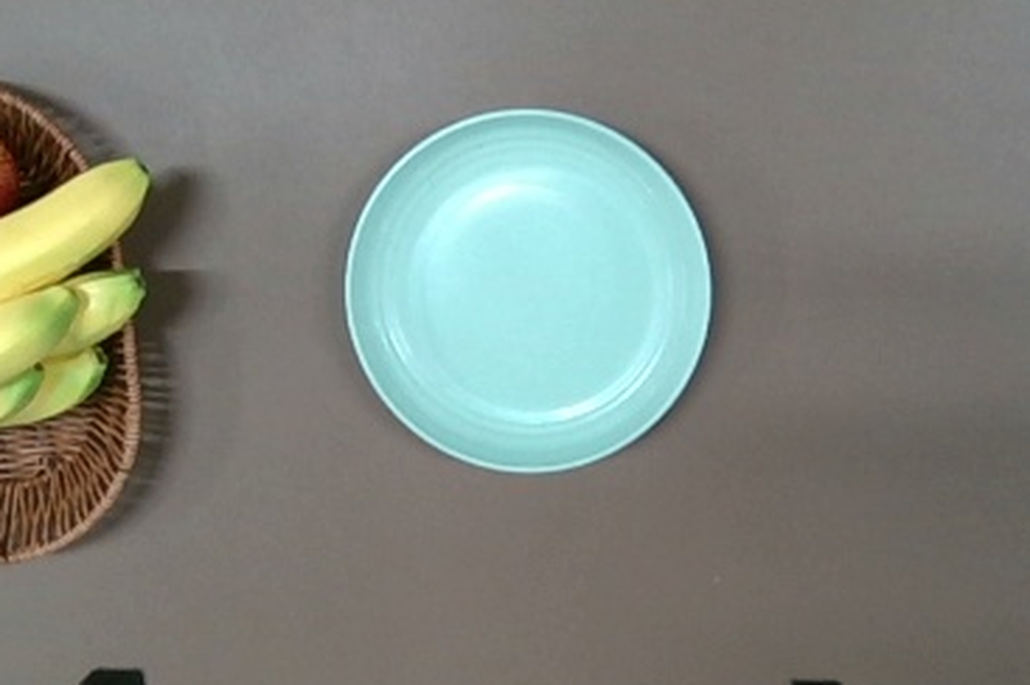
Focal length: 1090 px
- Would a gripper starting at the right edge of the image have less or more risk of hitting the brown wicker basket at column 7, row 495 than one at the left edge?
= less
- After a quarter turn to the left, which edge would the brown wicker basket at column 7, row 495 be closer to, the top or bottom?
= bottom
